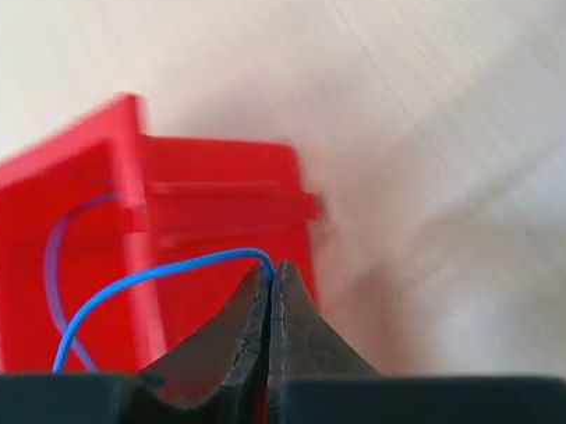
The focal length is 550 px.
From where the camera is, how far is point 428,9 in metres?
0.172

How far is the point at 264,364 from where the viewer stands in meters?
0.087

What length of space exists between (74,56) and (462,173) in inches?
10.07

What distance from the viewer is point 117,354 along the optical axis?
245 mm

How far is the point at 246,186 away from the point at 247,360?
0.316 feet

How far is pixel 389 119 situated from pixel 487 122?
34mm

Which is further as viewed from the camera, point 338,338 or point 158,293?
point 158,293

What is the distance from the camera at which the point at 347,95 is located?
0.195m

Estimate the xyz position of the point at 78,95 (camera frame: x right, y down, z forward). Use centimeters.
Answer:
(-12.1, -6.9, 32.8)

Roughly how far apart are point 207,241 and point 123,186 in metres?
0.028

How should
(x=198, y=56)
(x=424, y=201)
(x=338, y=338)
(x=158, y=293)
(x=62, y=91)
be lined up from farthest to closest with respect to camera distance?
1. (x=62, y=91)
2. (x=198, y=56)
3. (x=424, y=201)
4. (x=158, y=293)
5. (x=338, y=338)

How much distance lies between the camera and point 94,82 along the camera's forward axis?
1.033 ft

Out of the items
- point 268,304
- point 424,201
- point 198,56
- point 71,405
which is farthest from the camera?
point 198,56

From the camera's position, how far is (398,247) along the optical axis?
183 mm

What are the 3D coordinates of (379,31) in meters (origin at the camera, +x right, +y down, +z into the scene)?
(0.033, -0.061, 0.185)

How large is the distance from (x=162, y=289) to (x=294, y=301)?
1.93 inches

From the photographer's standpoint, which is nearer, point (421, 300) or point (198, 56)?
point (421, 300)

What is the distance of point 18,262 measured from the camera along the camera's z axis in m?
0.223

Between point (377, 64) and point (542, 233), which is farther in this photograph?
point (377, 64)

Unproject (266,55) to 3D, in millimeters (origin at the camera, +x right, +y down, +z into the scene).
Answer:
(-6, -63, 221)

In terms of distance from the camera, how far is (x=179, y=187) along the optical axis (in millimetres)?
154

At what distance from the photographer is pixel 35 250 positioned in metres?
0.227

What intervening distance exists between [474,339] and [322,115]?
0.094 m
